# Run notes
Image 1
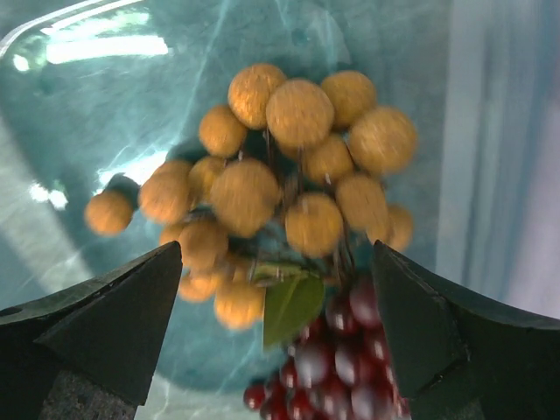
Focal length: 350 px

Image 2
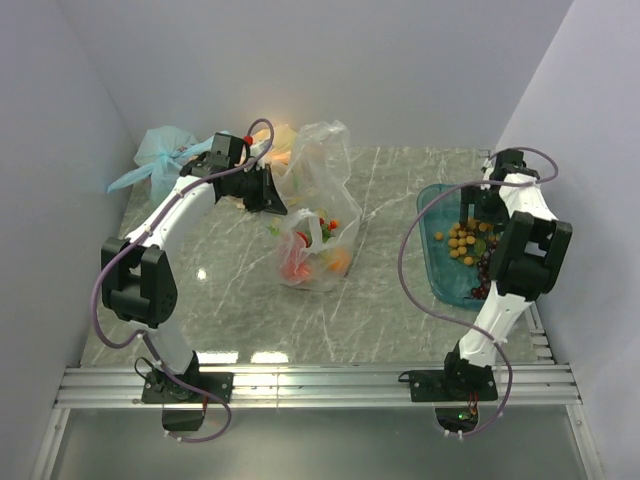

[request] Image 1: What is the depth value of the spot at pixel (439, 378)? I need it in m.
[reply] 0.082
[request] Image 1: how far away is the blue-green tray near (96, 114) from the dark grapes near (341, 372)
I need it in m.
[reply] 0.183
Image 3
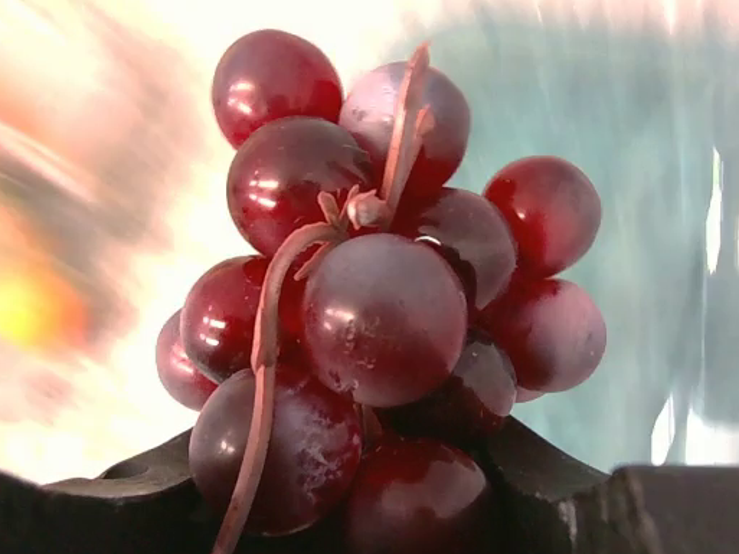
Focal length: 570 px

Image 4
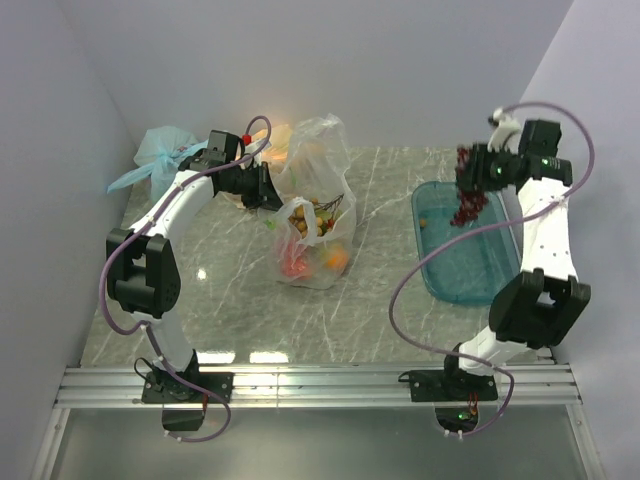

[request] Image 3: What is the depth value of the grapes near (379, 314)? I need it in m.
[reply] 0.069
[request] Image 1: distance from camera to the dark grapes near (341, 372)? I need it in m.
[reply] 0.177
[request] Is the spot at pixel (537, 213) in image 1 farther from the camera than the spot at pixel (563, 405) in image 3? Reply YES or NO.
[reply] NO
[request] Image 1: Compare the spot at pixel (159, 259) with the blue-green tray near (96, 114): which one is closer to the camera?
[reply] spot at pixel (159, 259)
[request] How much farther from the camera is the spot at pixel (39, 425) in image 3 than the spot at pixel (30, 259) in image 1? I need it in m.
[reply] 0.235
